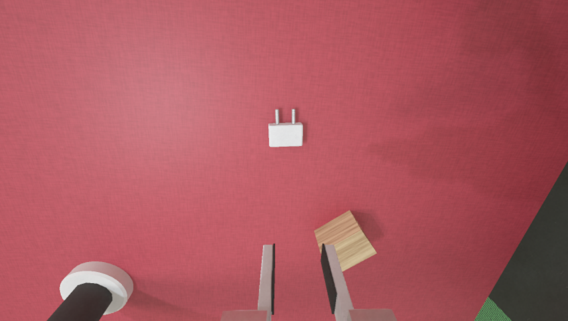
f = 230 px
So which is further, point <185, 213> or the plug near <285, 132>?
point <185, 213>
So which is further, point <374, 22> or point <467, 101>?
point <467, 101>
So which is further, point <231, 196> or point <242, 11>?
point <231, 196>
